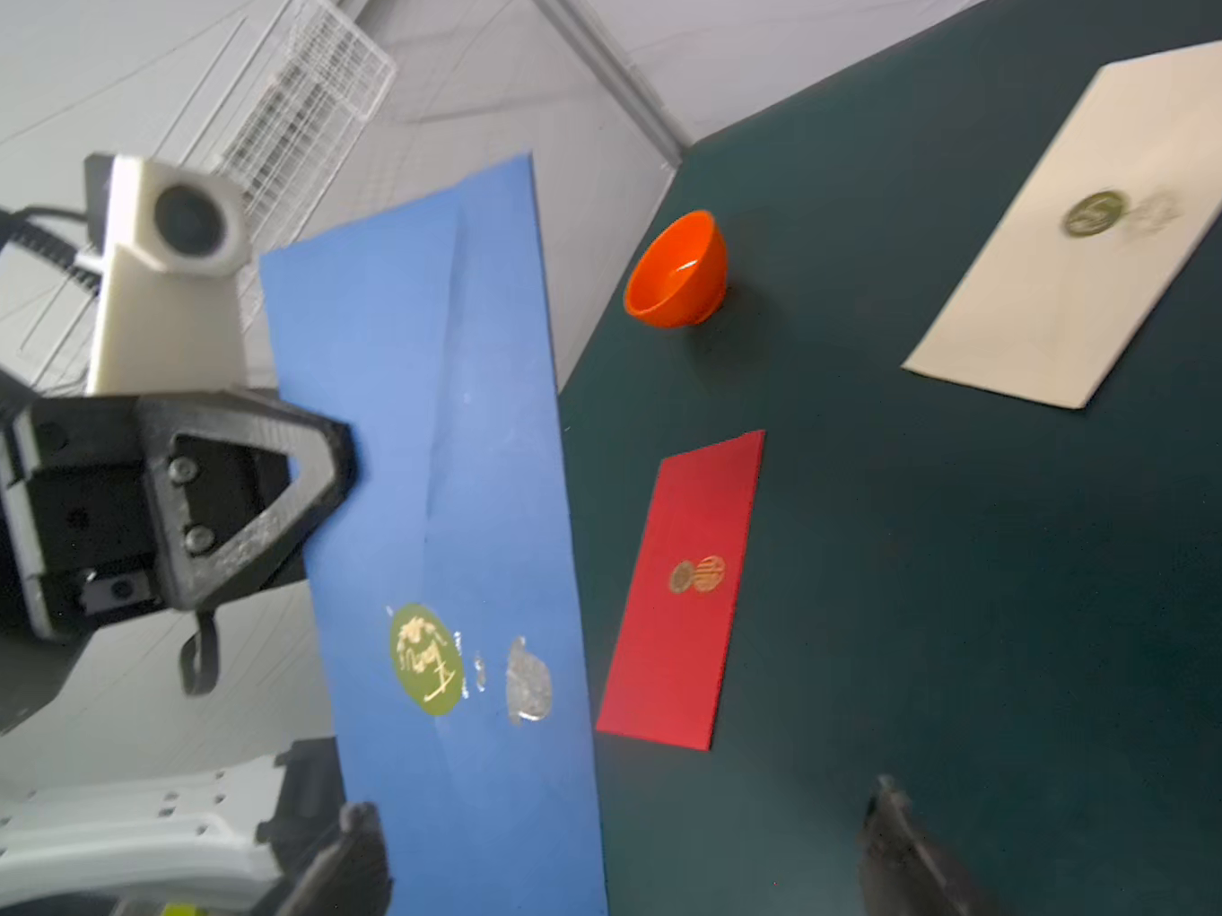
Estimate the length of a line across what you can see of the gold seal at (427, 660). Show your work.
Physical size ≈ 3.1 cm
Opposite edges: (408, 604), (445, 714)
Apparent size = √((445 - 408)² + (714 - 604)²) = 116 px
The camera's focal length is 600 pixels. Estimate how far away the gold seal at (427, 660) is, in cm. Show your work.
Distance from the camera = focal length × physical size / apparent size = 600 × 3.1 / 116 = 16.0 cm
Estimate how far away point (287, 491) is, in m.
0.195
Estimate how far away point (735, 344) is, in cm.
53.3
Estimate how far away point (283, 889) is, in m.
0.080
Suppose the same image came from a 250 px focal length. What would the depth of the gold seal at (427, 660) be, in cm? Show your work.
Distance from the camera = focal length × physical size / apparent size = 250 × 3.1 / 116 = 6.7 cm
